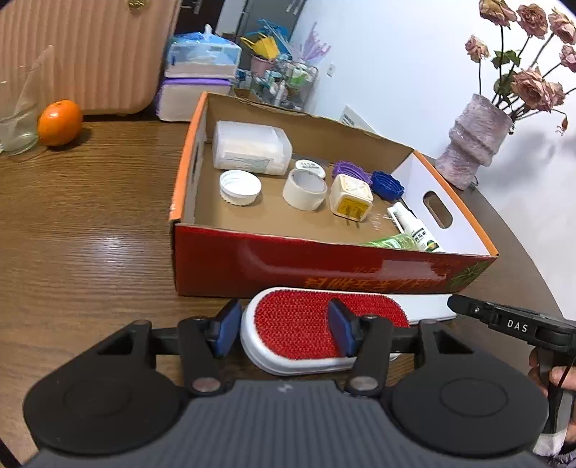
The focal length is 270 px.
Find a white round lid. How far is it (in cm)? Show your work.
Location: (238, 184)
Opposite edges: (219, 181), (261, 186)
Size in the image = √((261 - 219)² + (186 - 181)²) = 42 px
Real size ≈ 4.1 cm
Distance = focal length · real size / size in the image = 270 · 4.1 / 42 = 26.4 cm
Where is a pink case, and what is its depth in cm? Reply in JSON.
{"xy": [108, 48], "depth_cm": 21.2}
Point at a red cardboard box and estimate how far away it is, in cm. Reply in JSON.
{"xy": [229, 251], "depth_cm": 14.8}
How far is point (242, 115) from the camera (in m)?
0.294
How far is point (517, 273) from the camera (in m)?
0.398
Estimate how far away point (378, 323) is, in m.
0.097
